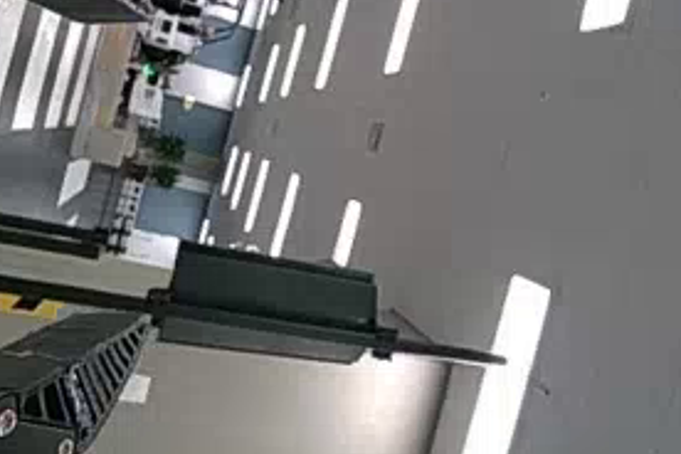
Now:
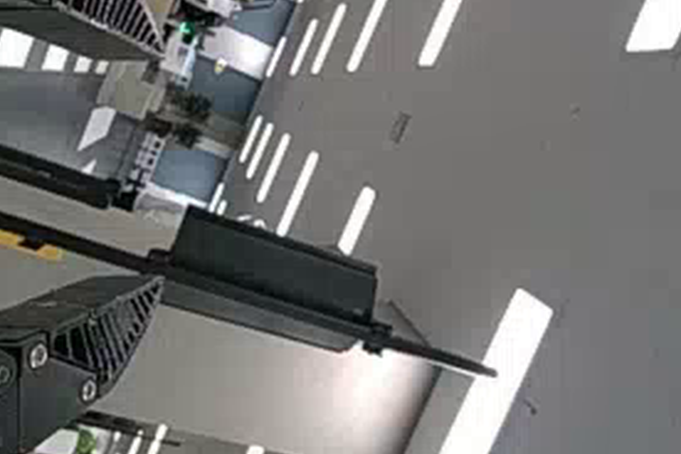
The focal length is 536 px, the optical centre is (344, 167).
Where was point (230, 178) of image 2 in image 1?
[214, 213]
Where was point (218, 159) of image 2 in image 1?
[199, 195]
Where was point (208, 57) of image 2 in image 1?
[175, 96]
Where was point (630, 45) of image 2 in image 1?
[583, 25]
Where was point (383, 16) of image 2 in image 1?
[343, 30]
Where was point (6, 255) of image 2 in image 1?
[1, 320]
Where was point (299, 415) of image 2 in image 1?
[319, 435]
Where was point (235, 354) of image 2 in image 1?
[247, 383]
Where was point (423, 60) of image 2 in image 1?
[388, 68]
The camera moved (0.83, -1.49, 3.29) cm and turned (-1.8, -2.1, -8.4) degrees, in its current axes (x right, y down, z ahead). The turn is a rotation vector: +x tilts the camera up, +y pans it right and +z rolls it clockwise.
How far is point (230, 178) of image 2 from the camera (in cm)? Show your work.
Match in image 1: (214, 213)
Lens distortion: small
Without the rotation = (214, 213) rotated by (1.8, 2.1, 8.4) degrees = (231, 178)
Disparity in x = 231 - 230 = 1 px, too small to triangulate
Depth ≈ 911.1 cm
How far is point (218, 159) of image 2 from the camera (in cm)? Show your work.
Match in image 1: (199, 195)
Lens distortion: small
Without the rotation = (199, 195) rotated by (1.8, 2.1, 8.4) degrees = (219, 158)
Disparity in x = 219 - 218 = 1 px, too small to triangulate
Depth ≈ 906.9 cm
